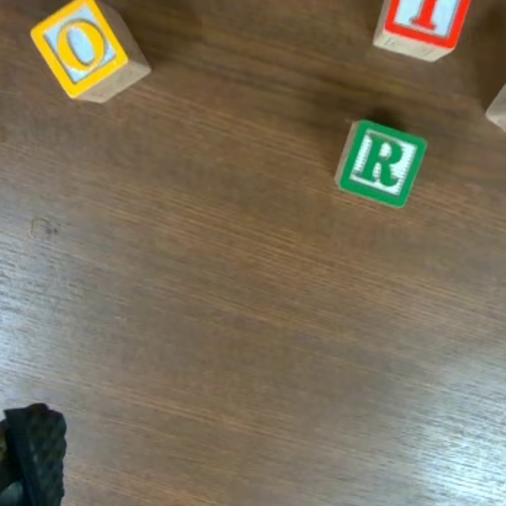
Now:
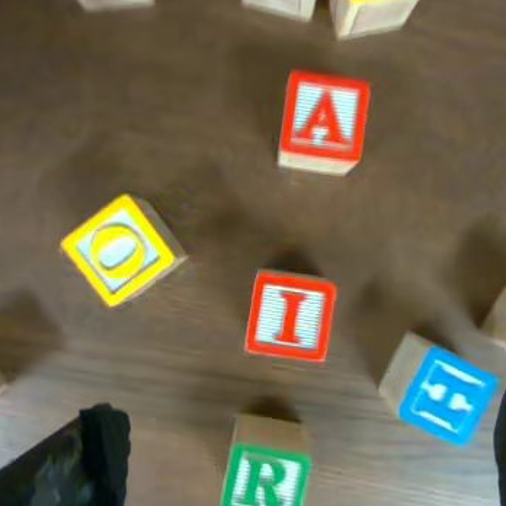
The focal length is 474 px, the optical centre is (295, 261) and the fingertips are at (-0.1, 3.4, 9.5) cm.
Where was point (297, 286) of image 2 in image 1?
out of view
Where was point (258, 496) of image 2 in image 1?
[375, 172]
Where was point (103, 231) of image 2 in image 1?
out of view
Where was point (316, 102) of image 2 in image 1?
out of view
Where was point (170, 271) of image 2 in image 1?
out of view
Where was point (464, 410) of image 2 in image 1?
out of view
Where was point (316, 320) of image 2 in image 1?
[452, 9]
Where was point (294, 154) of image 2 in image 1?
out of view
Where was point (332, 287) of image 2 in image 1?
out of view
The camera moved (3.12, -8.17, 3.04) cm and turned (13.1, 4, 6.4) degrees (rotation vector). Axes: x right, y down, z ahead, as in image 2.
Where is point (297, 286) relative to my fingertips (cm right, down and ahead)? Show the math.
Same point in image 1: out of view, so can't triangulate
Estimated depth: about 17.4 cm
Right of the camera = (x - centre x) * depth / focal length = (297 - 295) * 17.4 / 474 = 0.1 cm
Down from the camera = (y - centre y) * depth / focal length = (286 - 261) * 17.4 / 474 = 0.9 cm
Offset = (right, down, depth) - fingertips = (0.1, 0.9, 17.4) - (-0.1, 3.4, 9.5) = (0.2, -2.5, 7.9) cm
Would the fingertips close on that exact spot? no
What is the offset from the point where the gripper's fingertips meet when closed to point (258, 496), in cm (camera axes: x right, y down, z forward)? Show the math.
Same point in image 1: (375, 172)
Lens distortion: small
With the camera's turn undone = (375, 172) rotated by (-13.1, -4, -6.4) degrees = (336, 275)
Parallax in y = 275 - 496 = -221 px
Pixels from centre = 275 - 261 = 14 px
Depth = (focal length * move down - pixels from centre * move ahead) / parallax = (474 * (-8.17) - 14 * 3.04) / (-221) = (-3872.58 - 42.56) / (-221) = -3915.14 / (-221) = 17.7 cm
Right of the camera = (x - centre x) * depth / focal length = (258 - 295) * 17.7 / 474 = -1.4 cm
Down from the camera = (y - centre y) * depth / focal length = (496 - 261) * 17.7 / 474 = 8.8 cm
Offset = (right, down, depth) - fingertips = (-1.4, 8.8, 17.7) - (-0.1, 3.4, 9.5) = (-1.3, 5.4, 8.2) cm
Would the fingertips close on that exact spot? no
